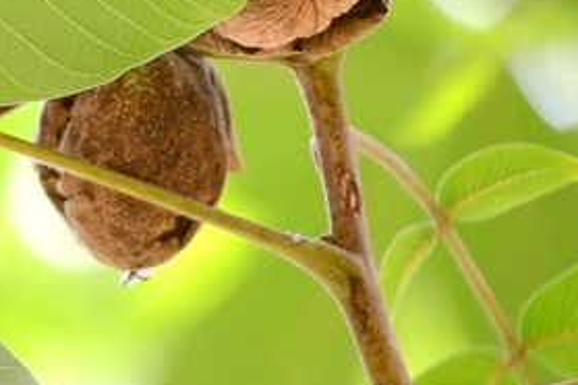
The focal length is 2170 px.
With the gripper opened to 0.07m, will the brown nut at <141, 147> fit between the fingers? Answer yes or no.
yes
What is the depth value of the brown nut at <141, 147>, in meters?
The brown nut at <141, 147> has a depth from the camera of 0.422m.
